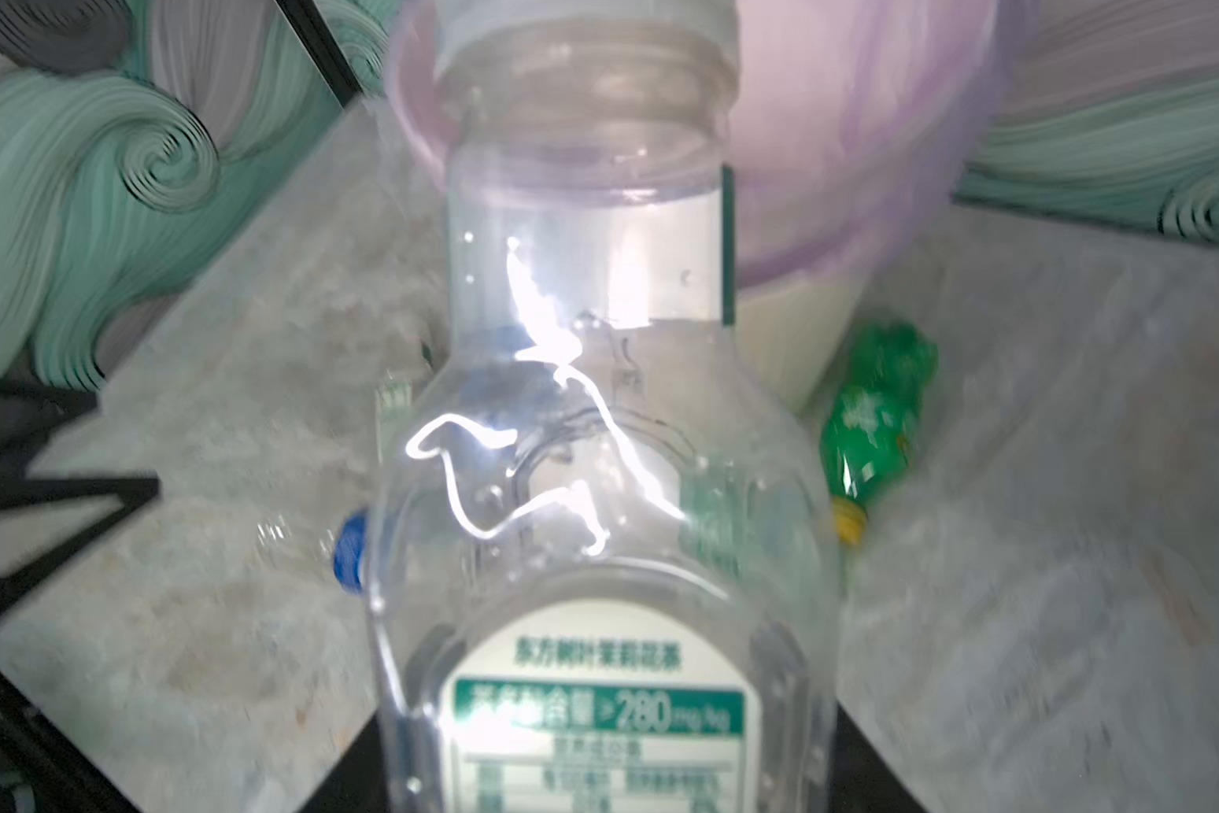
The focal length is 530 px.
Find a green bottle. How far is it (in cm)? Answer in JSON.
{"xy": [892, 364], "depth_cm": 40.2}
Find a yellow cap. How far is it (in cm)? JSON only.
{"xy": [849, 514], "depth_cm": 36.7}
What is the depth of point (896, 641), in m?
0.361
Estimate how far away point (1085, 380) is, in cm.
42.3
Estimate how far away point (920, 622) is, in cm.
36.4
